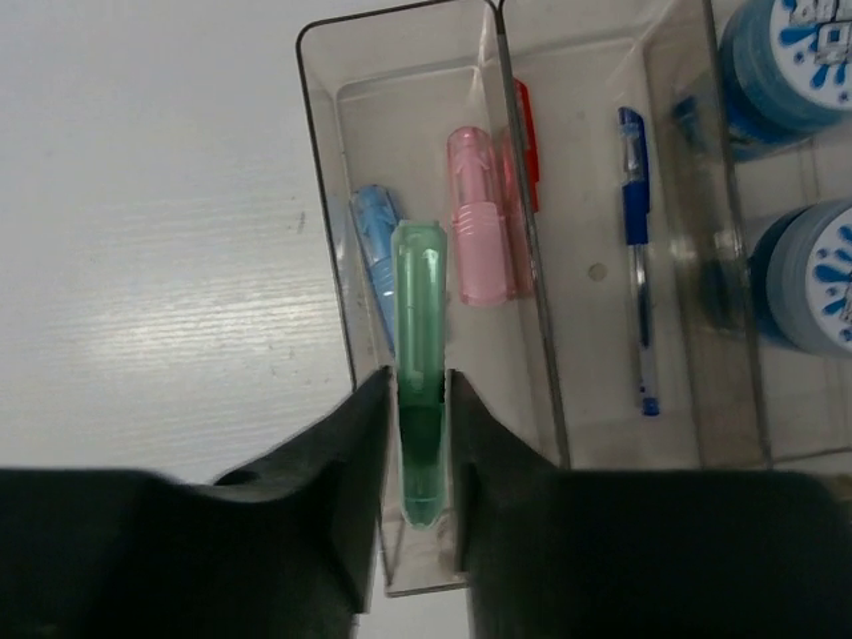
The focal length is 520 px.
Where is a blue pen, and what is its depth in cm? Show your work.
Pixel: (637, 180)
Edge pixels: (632, 110), (645, 415)
Apparent span = sqrt((645 - 632)^2 + (415 - 110)^2) = 305 px
Actual span: about 14.8 cm
Distance from the camera = focal length * actual span / apparent span = 520 * 14.8 / 305 = 25.2 cm
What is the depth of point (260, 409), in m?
0.267
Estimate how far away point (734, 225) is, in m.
0.207
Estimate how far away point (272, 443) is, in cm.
26.8
